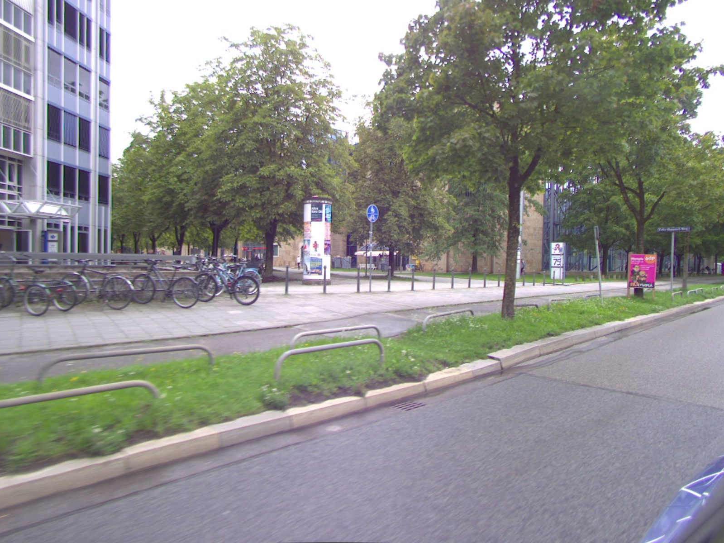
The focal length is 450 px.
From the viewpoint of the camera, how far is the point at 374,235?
1366 inches

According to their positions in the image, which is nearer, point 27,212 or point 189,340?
point 189,340

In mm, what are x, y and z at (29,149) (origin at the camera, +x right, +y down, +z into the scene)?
(-18277, -6449, 23591)

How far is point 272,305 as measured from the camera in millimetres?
11279

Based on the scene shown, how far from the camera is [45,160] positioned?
2427cm

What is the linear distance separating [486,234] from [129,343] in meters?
37.6

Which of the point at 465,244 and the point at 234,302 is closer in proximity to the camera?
the point at 234,302

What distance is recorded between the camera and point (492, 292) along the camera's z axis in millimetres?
17749

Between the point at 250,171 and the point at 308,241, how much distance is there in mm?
4875

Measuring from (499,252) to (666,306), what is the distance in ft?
115

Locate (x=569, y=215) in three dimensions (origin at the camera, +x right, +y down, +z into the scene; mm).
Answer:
(18853, -4903, 42168)

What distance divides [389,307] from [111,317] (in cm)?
655

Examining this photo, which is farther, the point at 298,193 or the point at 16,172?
the point at 16,172

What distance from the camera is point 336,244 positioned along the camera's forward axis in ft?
204

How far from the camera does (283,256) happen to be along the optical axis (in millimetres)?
66317

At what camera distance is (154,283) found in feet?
34.4

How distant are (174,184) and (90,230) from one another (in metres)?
6.25

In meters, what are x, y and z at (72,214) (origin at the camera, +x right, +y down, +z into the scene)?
(-15.70, -2.99, 23.45)

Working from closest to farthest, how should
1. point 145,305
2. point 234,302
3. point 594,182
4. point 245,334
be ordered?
point 245,334
point 145,305
point 234,302
point 594,182

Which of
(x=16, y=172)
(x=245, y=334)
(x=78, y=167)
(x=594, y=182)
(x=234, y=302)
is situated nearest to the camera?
(x=245, y=334)

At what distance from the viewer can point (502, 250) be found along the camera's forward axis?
50359 millimetres

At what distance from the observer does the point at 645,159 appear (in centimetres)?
1656

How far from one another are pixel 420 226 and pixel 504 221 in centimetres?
1313
